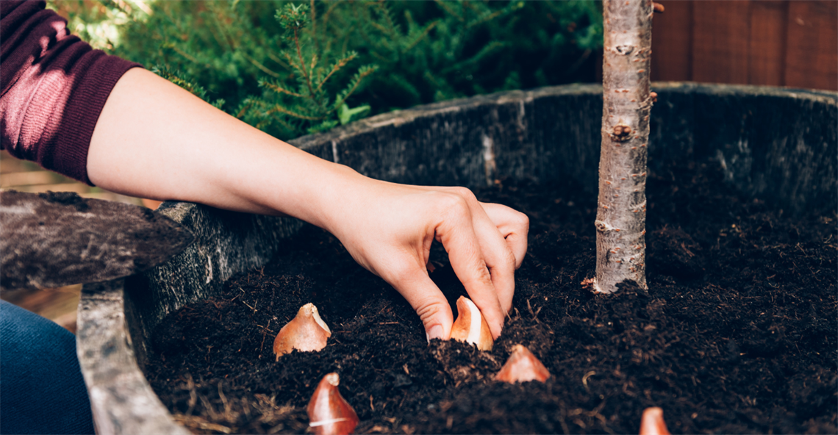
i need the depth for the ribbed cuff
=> 376 millimeters
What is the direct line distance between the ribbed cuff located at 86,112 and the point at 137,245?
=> 115 millimeters
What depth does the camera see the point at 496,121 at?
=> 531 millimeters
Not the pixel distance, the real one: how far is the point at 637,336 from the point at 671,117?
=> 268 millimeters
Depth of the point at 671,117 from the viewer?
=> 514 millimeters
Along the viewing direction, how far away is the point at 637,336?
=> 306 millimeters
